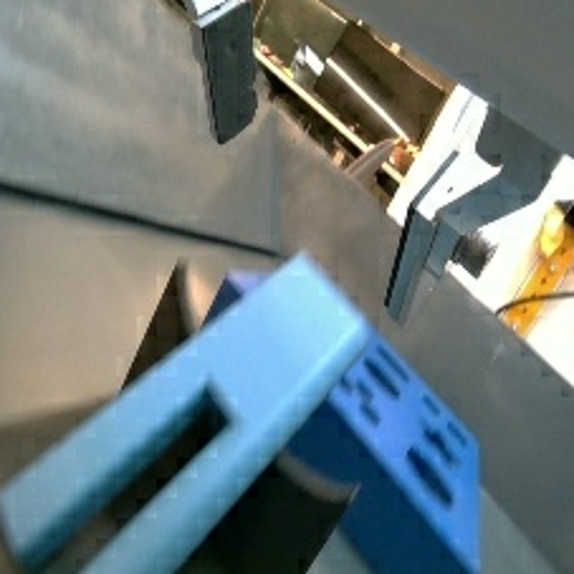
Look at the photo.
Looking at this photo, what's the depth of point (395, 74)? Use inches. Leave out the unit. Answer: 97.6
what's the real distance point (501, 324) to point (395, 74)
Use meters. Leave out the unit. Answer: 2.256
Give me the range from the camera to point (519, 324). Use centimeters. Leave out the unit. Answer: 56.2
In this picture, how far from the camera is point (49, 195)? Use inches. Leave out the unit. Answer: 12.6
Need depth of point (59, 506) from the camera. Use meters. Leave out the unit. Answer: 0.132
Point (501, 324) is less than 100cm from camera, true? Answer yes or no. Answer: yes
